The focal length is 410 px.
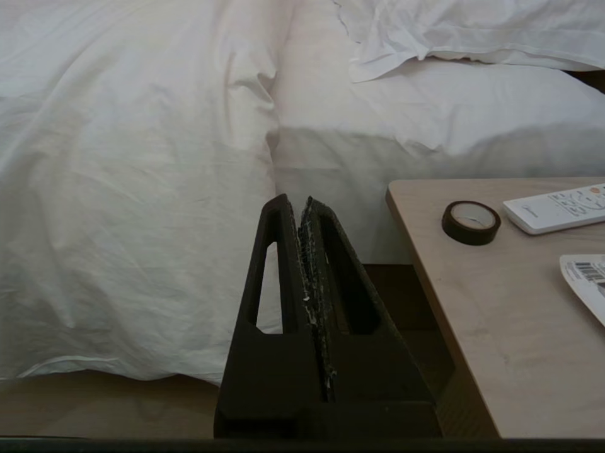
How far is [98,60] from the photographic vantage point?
462 mm

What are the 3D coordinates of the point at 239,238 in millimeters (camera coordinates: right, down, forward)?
(-70, 13, 446)

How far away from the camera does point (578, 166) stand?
0.57 meters

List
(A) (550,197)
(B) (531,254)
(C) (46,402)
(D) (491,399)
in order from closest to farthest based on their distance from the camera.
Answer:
(D) (491,399) < (B) (531,254) < (A) (550,197) < (C) (46,402)

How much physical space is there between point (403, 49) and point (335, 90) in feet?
0.37

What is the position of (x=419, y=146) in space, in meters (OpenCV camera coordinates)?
(0.147, -0.101, 0.534)

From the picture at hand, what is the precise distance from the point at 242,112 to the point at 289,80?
15.3 cm

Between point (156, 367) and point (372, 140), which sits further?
point (372, 140)

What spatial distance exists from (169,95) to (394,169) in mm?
294

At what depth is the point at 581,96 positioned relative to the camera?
586 mm

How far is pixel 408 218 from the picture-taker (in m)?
0.46

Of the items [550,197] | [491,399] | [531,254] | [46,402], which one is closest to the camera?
[491,399]

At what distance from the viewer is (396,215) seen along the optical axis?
0.48 metres

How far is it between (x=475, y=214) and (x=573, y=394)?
0.628 feet

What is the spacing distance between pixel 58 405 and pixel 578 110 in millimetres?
981

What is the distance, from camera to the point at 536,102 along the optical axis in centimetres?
56.0

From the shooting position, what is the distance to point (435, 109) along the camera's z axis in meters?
0.55

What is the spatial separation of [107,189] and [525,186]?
0.50m

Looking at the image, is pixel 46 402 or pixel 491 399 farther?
pixel 46 402

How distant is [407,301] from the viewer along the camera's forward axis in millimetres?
906

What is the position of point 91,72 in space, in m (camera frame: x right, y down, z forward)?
(-0.245, -0.178, 0.455)

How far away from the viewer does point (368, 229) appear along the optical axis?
1.972 feet
